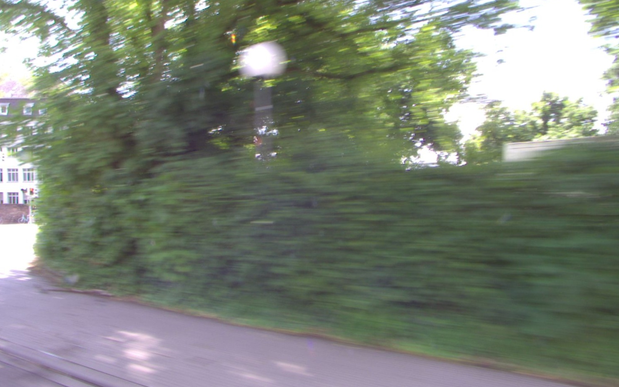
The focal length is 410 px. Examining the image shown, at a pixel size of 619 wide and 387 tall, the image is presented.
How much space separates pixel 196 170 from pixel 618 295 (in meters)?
5.46

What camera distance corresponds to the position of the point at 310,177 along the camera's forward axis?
4.95m

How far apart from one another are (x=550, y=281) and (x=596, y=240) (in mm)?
494

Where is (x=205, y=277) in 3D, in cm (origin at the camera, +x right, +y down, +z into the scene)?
(-154, 119, 594)

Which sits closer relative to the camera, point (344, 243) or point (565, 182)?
point (565, 182)

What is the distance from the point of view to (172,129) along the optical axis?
7033 millimetres

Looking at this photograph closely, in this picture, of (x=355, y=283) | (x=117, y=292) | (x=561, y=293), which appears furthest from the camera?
(x=117, y=292)

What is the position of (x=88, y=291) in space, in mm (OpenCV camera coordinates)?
(-4037, 1708, 7148)

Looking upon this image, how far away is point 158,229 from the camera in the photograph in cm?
630

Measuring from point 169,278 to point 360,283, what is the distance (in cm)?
306

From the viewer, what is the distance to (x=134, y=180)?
729cm

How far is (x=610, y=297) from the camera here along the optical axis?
12.4ft

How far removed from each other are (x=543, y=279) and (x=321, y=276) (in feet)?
7.42

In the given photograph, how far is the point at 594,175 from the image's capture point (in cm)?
382

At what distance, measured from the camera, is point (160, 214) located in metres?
6.06

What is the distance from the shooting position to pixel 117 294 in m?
6.87

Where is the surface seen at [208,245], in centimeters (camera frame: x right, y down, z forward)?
(-149, 72, 591)

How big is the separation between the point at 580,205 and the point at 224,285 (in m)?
4.30

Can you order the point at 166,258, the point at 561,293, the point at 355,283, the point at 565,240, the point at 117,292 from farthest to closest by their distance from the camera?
the point at 117,292, the point at 166,258, the point at 355,283, the point at 565,240, the point at 561,293

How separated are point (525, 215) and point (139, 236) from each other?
17.7ft

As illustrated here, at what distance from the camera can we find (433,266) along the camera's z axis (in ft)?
14.7

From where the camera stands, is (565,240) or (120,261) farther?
(120,261)

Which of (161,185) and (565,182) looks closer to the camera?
(565,182)
